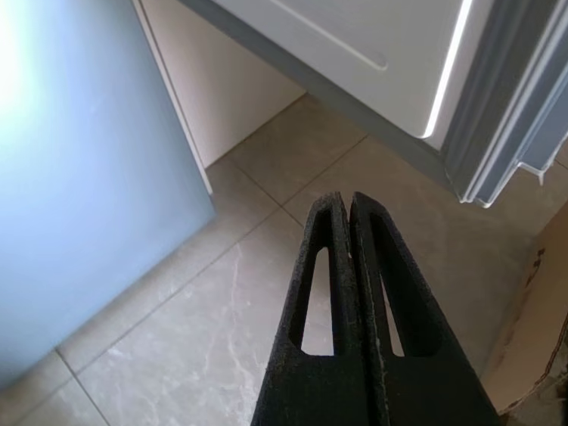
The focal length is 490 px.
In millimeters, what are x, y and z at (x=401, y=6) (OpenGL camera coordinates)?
(58, 102, -241)

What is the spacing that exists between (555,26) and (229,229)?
1087 millimetres

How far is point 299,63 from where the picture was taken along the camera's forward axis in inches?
13.41

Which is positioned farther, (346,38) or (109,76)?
(109,76)

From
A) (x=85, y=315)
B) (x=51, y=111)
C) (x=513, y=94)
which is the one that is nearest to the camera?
(x=513, y=94)

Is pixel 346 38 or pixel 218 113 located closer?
pixel 346 38

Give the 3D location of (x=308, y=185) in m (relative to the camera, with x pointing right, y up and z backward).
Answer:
(0.066, 0.072, -1.296)

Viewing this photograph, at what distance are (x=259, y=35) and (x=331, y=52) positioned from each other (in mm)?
72

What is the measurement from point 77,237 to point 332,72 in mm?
749

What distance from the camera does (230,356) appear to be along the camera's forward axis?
42.95 inches

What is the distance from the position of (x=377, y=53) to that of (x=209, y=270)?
0.976 m

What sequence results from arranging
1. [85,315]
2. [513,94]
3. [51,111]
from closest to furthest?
[513,94]
[51,111]
[85,315]

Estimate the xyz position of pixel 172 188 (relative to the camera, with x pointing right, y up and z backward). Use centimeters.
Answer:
(-23.3, 5.1, -103.5)

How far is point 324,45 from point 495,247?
1018 mm

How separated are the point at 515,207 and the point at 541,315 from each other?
51.5cm

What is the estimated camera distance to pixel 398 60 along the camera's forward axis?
10.57 inches

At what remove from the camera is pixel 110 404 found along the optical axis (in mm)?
1058

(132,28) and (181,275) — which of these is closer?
(132,28)

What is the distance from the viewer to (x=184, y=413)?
103.8 cm

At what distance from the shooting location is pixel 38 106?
0.704m

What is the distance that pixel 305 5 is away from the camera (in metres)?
0.292

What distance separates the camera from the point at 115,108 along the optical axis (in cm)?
79.9

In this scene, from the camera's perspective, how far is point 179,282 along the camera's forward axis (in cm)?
118.5
